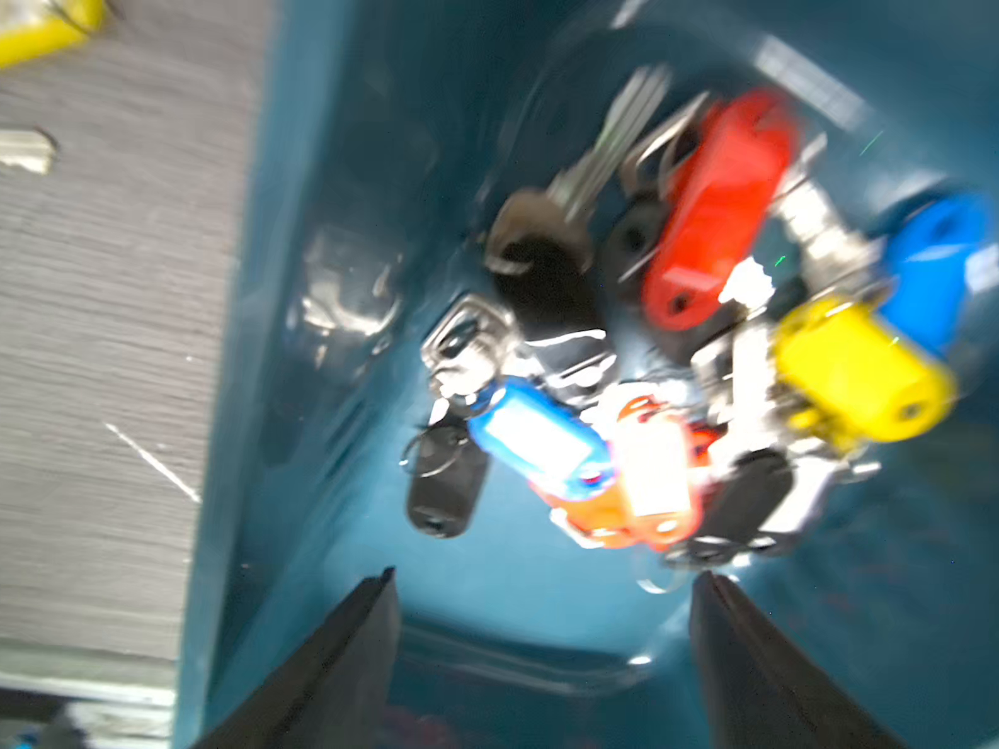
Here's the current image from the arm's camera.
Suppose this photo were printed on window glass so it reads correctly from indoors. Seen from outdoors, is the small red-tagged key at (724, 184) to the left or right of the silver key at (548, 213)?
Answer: Left
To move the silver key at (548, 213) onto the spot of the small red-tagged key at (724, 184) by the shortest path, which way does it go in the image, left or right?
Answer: Right
